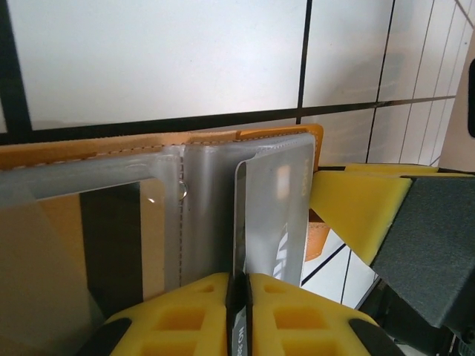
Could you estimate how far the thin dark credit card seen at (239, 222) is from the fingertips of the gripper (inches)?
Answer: 0.9 inches
